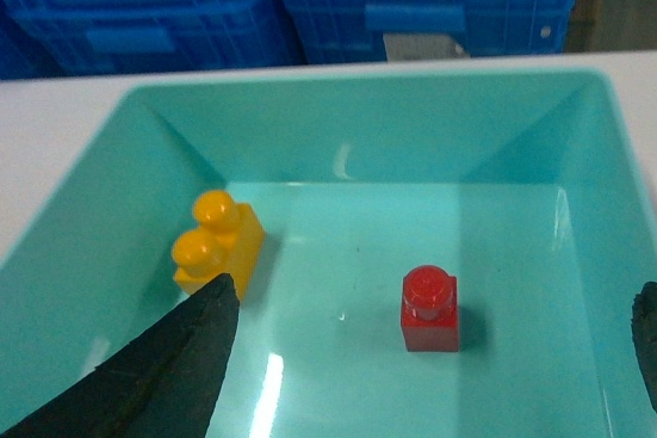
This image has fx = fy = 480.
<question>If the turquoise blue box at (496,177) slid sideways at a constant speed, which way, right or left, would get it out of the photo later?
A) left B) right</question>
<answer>A</answer>
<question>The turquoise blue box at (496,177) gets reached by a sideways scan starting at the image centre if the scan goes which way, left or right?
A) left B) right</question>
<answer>B</answer>
